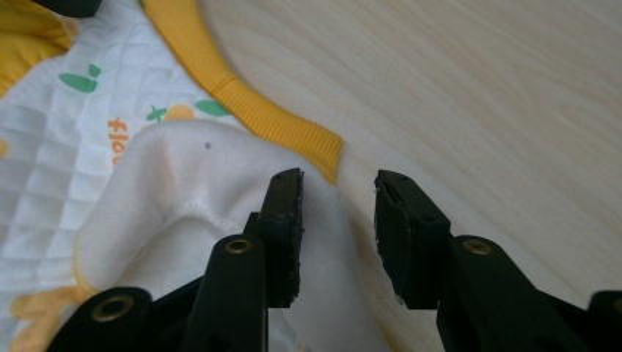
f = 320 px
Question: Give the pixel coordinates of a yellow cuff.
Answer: (283, 122)

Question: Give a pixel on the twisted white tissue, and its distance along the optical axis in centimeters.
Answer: I'd need a view that shows the twisted white tissue, and this one doesn't.

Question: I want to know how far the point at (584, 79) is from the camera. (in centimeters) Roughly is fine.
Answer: 14 cm

